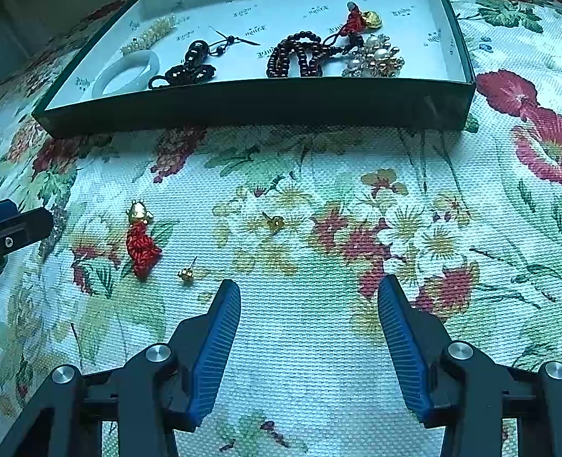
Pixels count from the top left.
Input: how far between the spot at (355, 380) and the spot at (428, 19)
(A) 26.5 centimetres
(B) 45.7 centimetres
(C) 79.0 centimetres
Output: (A) 26.5 centimetres
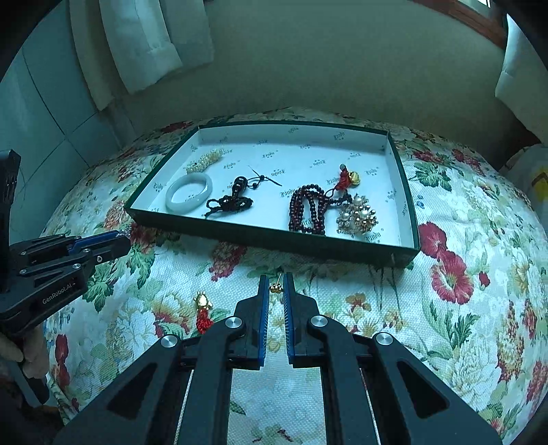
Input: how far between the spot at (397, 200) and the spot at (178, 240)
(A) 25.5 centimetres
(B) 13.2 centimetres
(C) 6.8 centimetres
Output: (A) 25.5 centimetres
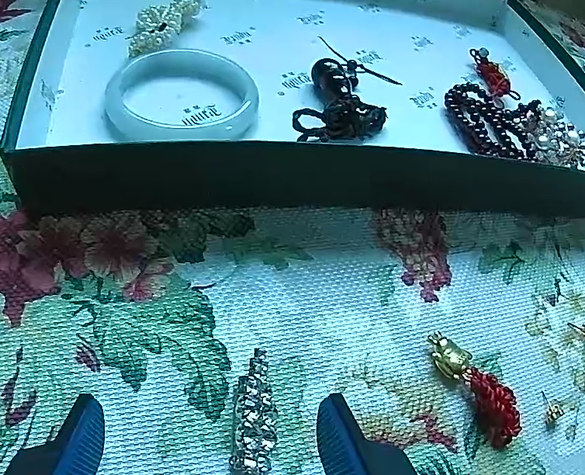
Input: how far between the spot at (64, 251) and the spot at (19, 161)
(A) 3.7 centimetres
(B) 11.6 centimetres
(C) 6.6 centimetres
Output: (A) 3.7 centimetres
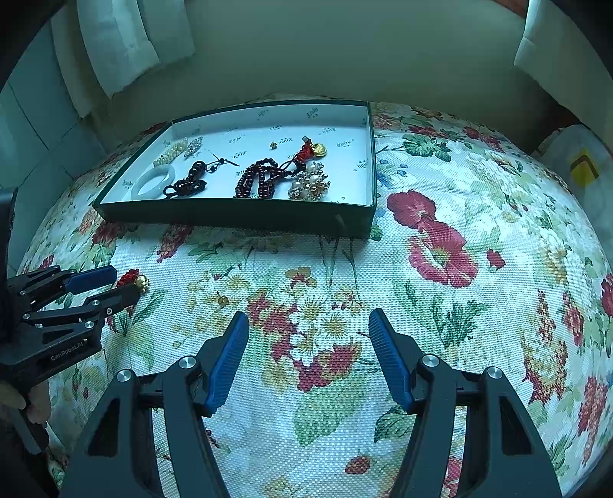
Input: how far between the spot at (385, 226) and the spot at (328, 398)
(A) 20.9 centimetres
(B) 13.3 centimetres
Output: (B) 13.3 centimetres
